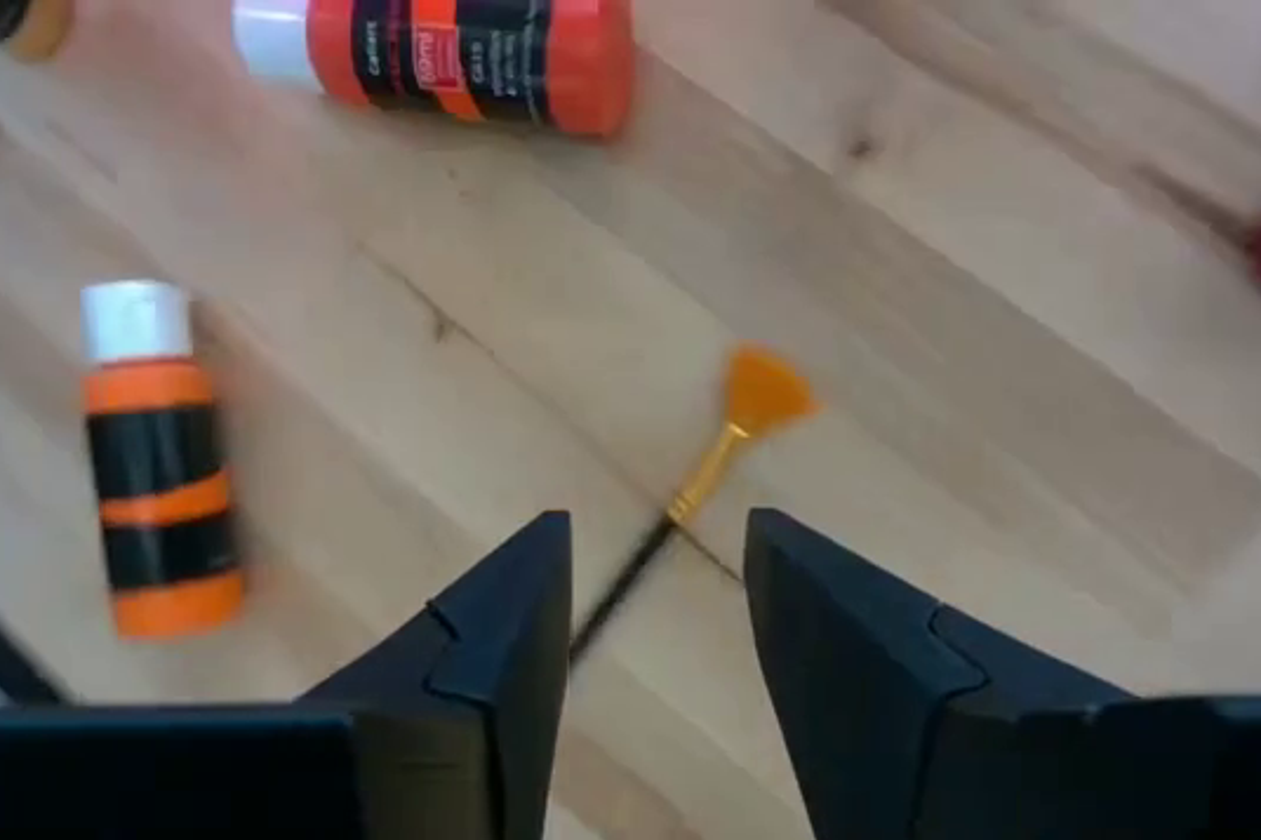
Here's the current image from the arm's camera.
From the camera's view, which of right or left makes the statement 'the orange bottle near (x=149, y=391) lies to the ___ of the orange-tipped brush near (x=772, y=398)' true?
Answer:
Left.
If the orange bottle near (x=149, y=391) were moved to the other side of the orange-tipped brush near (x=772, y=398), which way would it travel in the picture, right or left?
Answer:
Right.
